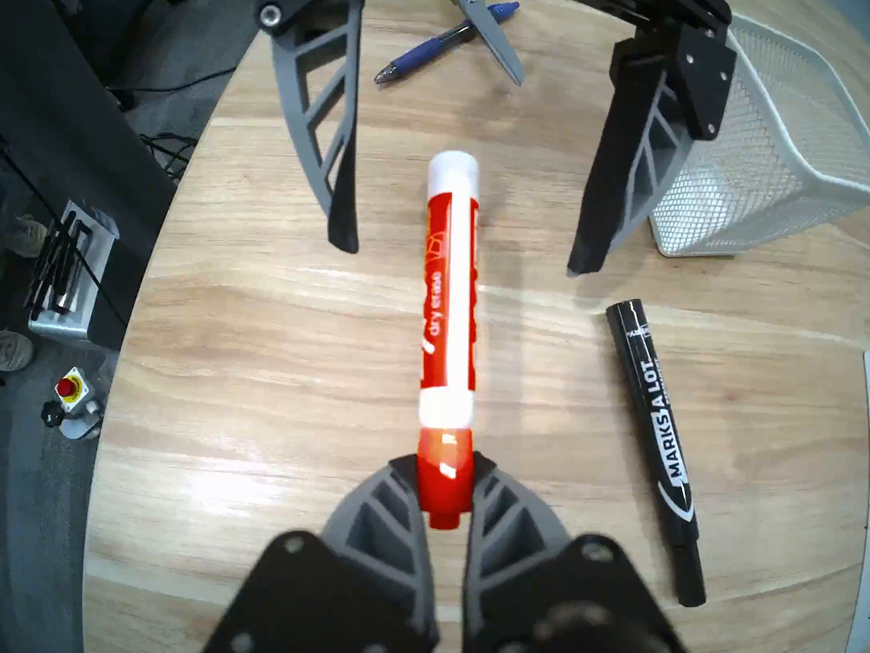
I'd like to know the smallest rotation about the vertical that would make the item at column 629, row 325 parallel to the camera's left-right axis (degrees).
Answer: 78
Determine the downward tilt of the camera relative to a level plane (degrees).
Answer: 73
